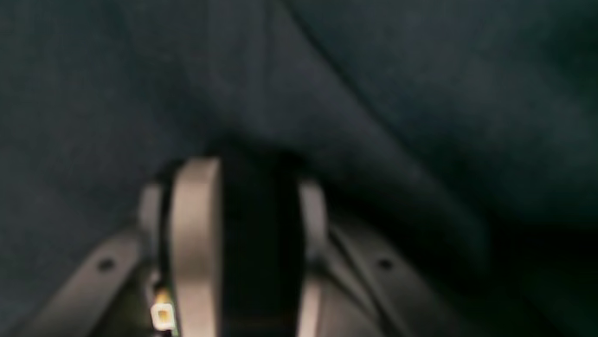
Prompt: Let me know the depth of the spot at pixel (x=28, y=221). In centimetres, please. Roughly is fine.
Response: Depth: 12 centimetres.

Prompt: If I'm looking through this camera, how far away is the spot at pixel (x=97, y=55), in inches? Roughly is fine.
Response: The camera is 5 inches from the spot at pixel (x=97, y=55).

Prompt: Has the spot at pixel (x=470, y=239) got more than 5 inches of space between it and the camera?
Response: No.

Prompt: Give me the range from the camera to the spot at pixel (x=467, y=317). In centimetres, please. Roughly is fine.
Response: 7 centimetres.

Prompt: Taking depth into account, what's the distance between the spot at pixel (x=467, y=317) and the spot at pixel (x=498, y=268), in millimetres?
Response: Looks like 34 millimetres.

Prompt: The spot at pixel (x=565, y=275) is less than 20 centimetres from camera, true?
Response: Yes.

